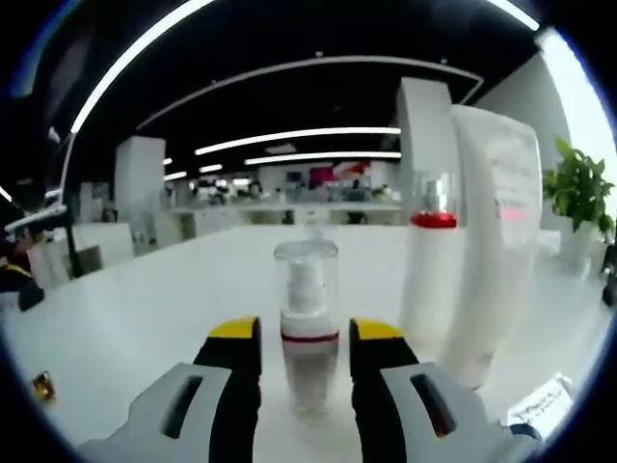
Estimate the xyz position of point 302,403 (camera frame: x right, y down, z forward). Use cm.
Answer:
(-0.4, 12.9, 11.3)

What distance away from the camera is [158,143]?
356.7 cm

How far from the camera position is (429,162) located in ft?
7.002

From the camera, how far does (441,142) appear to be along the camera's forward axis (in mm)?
2034

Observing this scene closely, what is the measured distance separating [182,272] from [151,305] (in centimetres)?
15.0

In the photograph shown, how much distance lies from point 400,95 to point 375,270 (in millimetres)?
2964

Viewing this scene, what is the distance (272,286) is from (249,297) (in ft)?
0.160

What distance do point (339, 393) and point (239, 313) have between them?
6.67 inches

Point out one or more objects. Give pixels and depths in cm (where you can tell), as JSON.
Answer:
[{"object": "tall white tube", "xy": [496, 241]}, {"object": "small upright pump bottle", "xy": [308, 318], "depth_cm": 8.9}]

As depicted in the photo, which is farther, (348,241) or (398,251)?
(348,241)

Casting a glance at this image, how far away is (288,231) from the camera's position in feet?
2.726

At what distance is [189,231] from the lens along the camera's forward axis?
3.128 m

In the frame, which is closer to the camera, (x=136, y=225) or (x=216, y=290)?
(x=216, y=290)

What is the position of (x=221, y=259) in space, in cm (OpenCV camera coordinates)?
(-21.0, 7.2, 47.0)

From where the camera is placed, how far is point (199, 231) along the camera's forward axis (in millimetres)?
2767

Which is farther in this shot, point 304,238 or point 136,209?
point 136,209

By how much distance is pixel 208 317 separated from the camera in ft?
0.744

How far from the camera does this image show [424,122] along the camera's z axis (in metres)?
2.044
